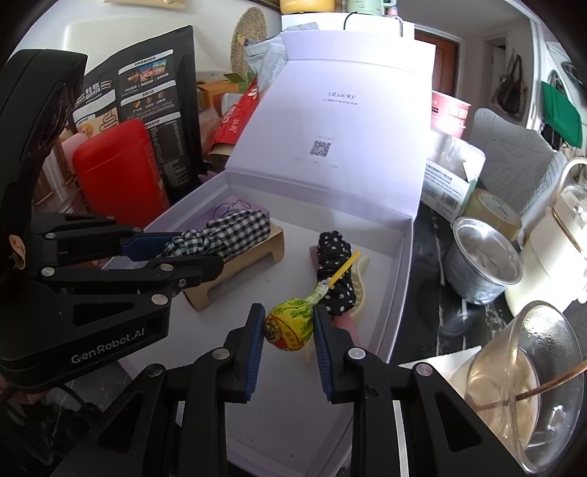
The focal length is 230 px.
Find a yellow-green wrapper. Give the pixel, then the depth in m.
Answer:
(289,323), 0.104 m

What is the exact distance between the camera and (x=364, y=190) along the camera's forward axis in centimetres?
20.4

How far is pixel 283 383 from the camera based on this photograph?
0.143m

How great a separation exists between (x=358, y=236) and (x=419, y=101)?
0.627ft

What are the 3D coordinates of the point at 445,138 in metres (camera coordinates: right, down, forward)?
(0.236, -0.168, 0.247)

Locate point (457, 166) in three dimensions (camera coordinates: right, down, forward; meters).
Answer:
(0.240, -0.120, 0.239)

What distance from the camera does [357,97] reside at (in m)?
0.221

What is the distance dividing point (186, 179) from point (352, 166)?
0.243 m

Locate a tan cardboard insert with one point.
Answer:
(243, 259)

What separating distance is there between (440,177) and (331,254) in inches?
9.19

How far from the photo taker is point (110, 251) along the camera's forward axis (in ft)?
0.360

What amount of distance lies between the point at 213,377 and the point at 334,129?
250mm

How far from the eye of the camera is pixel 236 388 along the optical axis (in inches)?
2.45

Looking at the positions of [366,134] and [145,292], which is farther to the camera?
[366,134]

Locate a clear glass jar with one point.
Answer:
(528,374)

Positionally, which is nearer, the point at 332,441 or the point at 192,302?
the point at 332,441

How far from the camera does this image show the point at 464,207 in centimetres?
26.2

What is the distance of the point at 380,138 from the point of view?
205 millimetres

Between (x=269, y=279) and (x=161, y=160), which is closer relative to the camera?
(x=269, y=279)

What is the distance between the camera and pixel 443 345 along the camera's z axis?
0.500ft
